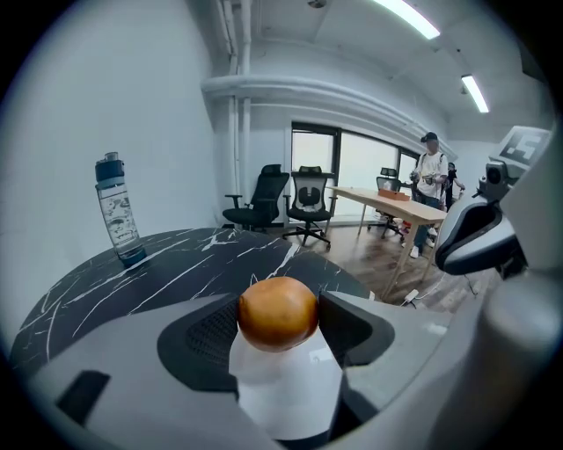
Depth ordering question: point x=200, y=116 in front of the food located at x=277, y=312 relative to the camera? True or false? false
